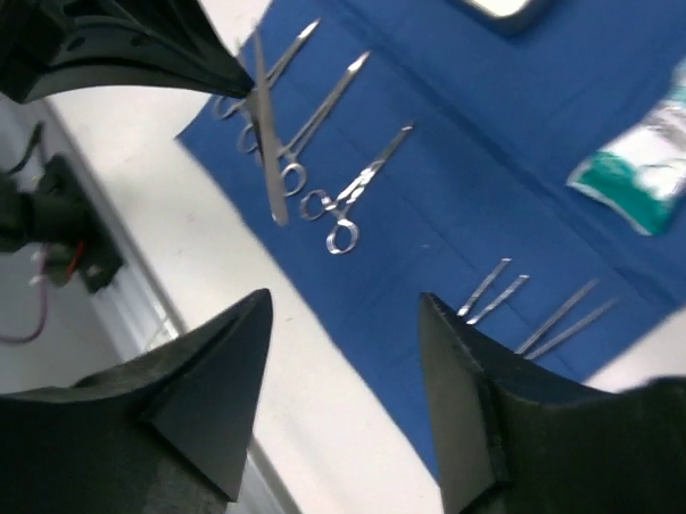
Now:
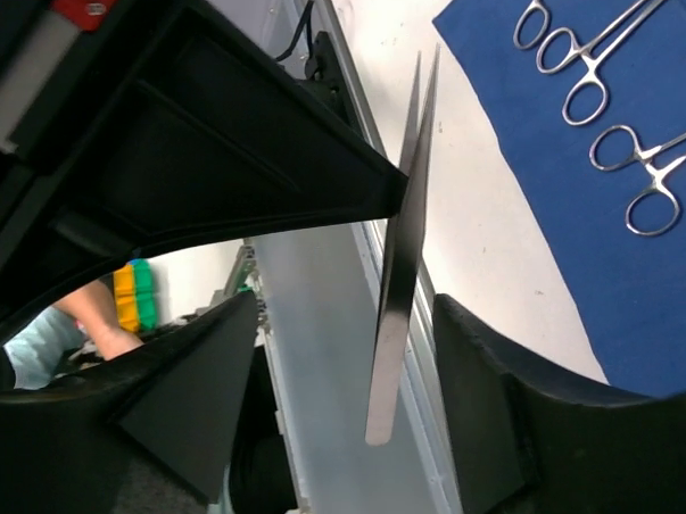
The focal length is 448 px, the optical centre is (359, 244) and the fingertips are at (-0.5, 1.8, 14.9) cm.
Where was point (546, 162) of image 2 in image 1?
[276, 223]
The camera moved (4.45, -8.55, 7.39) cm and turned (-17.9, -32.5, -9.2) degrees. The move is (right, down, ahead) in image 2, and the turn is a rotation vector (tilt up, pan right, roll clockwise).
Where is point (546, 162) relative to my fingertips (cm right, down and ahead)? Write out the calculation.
In image 1: (276, 223)
Lens distortion: small
Without the rotation = (276, 223) rotated by (17.9, 32.5, 9.2) degrees = (563, 73)
Shift in y = 73 - 162 = -89 px
Pixels from centre = 73 - 244 = -171 px
Depth = (focal length * move down - pixels from centre * move ahead) / shift = (448 * (-8.55) - (-171) * 7.39) / (-89) = (-3830.4 - (-1263.69)) / (-89) = -2566.71 / (-89) = 28.8 cm
Right of the camera ~ 12.2 cm
Down from the camera ~ -5.4 cm
From the fingertips = (right, down, depth) - fingertips = (12.2, -5.4, 28.8) - (-0.5, 1.8, 14.9) = (12.7, -7.2, 13.9) cm
Between the fingers? no
